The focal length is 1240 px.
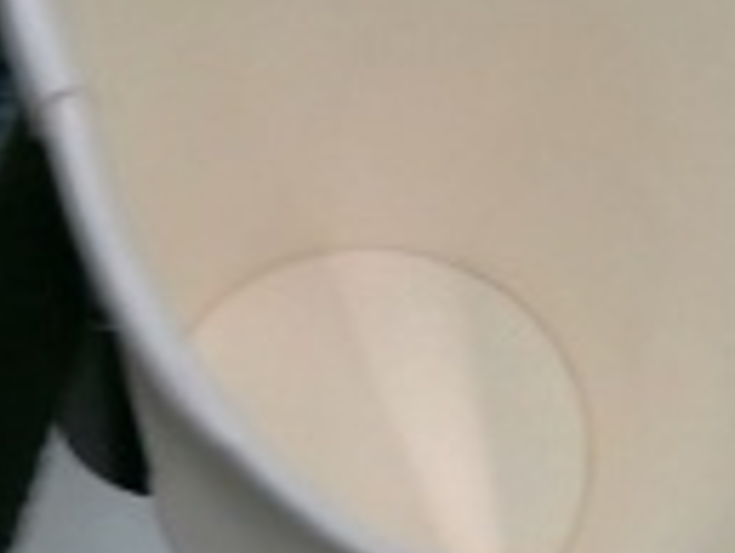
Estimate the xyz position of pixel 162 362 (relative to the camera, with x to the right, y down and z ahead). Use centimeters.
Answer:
(-1.3, 0.5, 7.9)

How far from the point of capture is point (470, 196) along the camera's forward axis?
0.168 meters

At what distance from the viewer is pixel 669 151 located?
140mm

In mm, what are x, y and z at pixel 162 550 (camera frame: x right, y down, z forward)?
(-48, 63, 291)

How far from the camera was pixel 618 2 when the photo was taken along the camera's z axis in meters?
0.137

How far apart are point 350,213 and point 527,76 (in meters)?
0.032

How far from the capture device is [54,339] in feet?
0.314

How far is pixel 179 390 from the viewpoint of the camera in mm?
78

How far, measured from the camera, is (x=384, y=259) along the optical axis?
0.174 m

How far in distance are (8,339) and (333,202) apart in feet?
0.280

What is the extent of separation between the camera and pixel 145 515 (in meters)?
0.302

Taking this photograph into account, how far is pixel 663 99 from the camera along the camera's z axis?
0.139 meters

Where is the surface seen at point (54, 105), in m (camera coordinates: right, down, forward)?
(-0.022, -0.012, 0.084)

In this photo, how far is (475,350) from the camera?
0.166 metres
